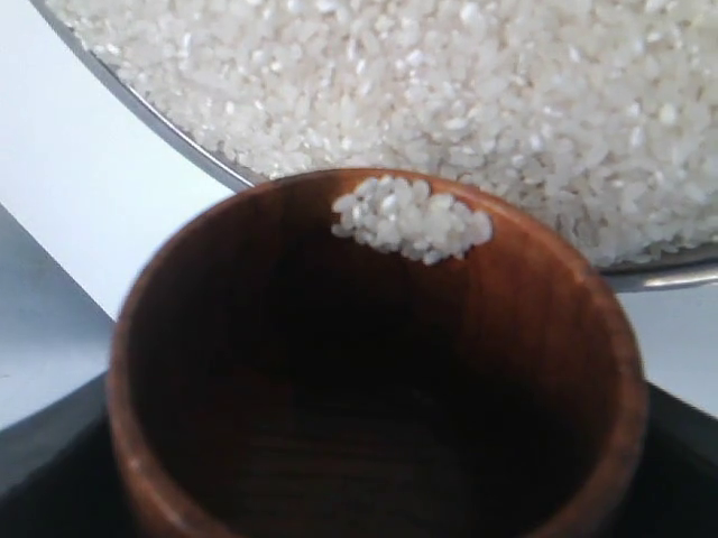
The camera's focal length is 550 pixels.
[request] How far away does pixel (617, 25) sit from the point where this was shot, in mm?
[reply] Approximately 103 millimeters
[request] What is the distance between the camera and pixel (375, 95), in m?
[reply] Approximately 0.129 meters
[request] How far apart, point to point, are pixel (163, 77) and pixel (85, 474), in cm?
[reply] Approximately 10.7 centimeters
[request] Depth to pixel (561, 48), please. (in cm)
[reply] Approximately 11.0 centimeters
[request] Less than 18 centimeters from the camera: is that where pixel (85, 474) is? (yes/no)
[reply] Yes
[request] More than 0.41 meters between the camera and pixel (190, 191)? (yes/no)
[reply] No
